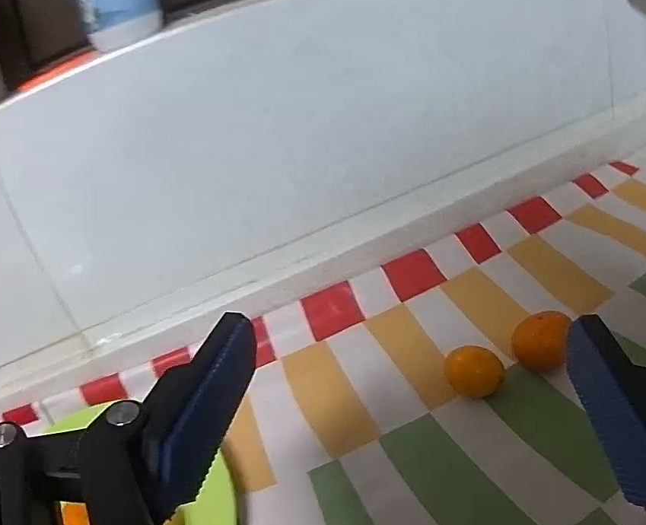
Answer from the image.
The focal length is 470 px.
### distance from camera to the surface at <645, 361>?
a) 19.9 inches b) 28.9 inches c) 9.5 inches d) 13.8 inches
c

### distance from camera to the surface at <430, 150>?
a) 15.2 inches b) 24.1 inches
a

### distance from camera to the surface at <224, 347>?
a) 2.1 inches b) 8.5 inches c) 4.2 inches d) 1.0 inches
c

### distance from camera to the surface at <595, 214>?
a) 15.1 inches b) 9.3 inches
a

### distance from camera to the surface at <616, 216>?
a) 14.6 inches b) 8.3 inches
a

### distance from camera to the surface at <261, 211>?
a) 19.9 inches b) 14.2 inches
b

